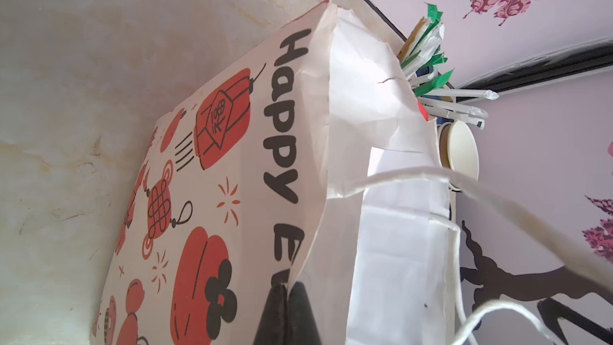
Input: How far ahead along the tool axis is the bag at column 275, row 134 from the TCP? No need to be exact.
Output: 0.05 metres
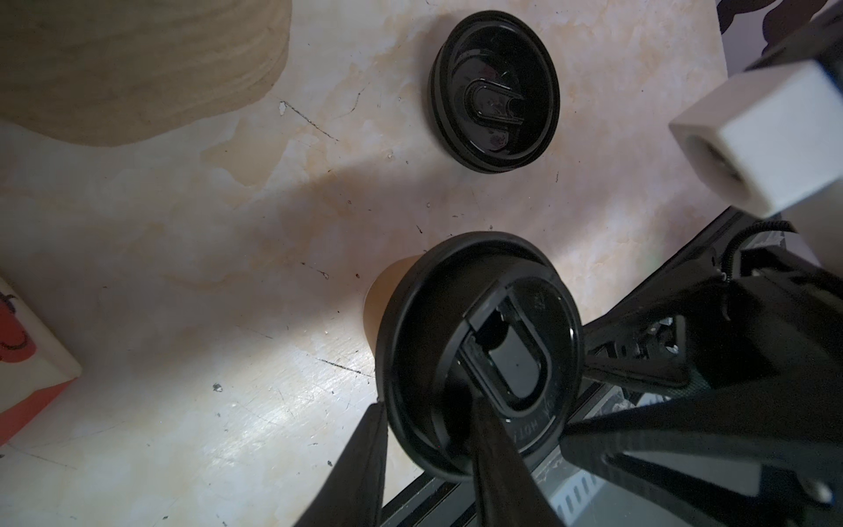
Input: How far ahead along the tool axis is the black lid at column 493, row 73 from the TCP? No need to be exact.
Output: 0.17 metres
